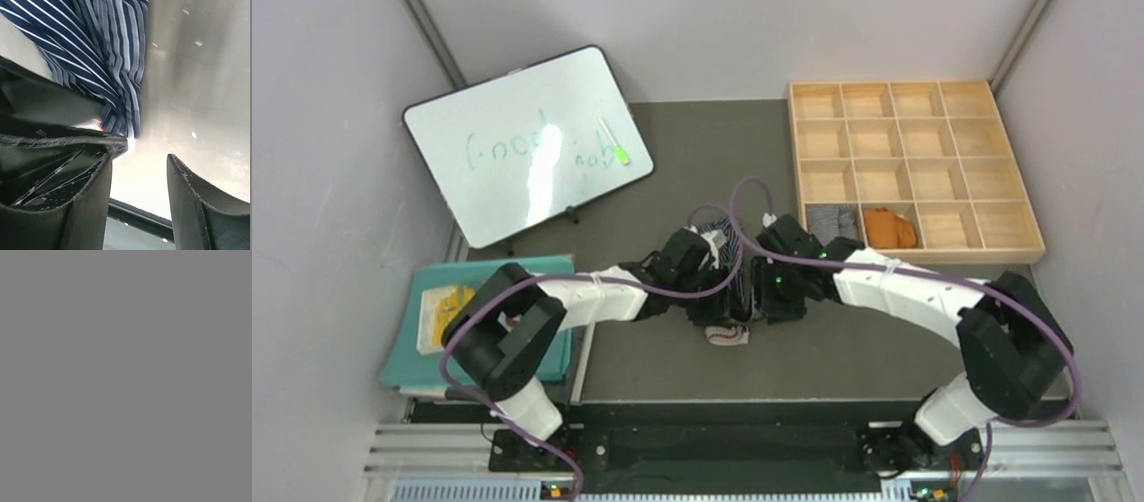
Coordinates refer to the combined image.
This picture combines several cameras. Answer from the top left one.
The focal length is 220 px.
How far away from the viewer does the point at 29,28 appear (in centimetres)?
15.0

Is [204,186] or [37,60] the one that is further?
[37,60]

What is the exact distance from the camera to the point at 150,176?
22.3 centimetres

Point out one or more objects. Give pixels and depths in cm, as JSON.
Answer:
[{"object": "cloth", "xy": [100, 48], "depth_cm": 15.5}]

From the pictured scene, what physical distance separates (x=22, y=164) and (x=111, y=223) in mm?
214

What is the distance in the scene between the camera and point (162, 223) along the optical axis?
10.29 inches

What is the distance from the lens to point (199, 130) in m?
0.173

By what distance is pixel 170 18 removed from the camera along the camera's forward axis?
141 mm

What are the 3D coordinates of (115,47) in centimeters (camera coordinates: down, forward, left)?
(-5.1, 14.5, 0.6)

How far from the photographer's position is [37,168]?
4.93 inches

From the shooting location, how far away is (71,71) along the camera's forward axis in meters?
0.157

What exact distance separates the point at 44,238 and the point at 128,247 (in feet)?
0.963

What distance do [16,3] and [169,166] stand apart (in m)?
0.140

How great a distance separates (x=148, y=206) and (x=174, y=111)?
5.13 inches

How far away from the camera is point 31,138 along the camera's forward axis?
4.05 inches

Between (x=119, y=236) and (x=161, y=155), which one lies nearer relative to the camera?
(x=161, y=155)

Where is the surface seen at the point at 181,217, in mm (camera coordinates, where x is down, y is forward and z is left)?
(39, 91, -24)

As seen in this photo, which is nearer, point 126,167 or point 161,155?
point 161,155
